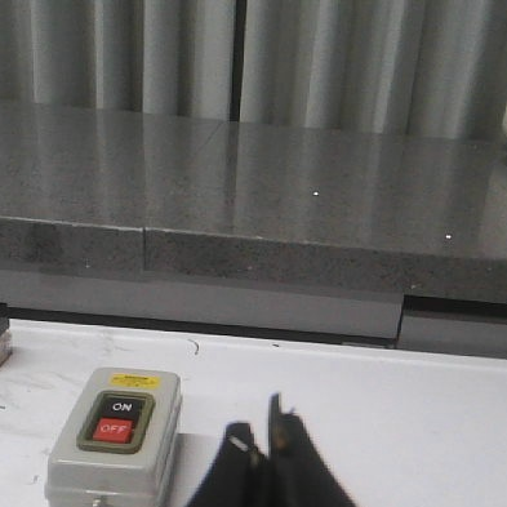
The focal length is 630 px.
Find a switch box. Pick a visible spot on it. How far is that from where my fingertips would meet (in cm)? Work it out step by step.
Where the fingertips would meet: at (270, 468), depth ≈ 11.7 cm
Switch box: at (112, 454), depth ≈ 32.5 cm
Forward = object depth - fingertip depth = 32.5 - 11.7 = 20.8 cm
Right of the fingertips ≈ -7.5 cm
Down from the fingertips ≈ 5.0 cm
Total distance = sqrt(forward^2 + right^2 + down^2) = sqrt(20.8^2 + (-7.5)^2 + 5.0^2) = 22.7 cm
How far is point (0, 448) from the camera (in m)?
0.40
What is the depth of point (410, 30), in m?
1.04
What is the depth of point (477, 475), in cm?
41.1
